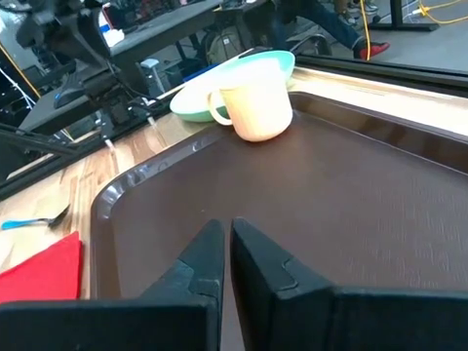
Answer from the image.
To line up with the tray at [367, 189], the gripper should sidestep right.
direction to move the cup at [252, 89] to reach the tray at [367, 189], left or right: right
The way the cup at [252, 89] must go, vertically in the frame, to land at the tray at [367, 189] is down.
